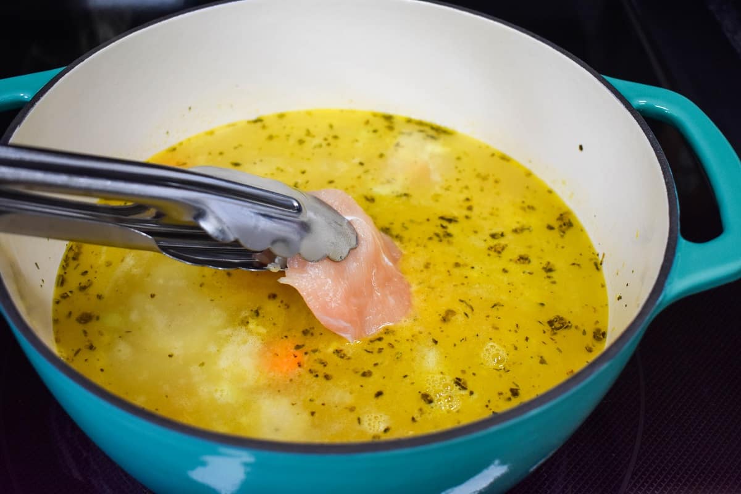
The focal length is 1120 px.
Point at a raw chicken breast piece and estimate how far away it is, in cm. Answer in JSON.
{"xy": [353, 278], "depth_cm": 44.9}
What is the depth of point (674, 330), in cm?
47.9
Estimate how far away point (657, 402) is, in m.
0.453
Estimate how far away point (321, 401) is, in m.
0.424
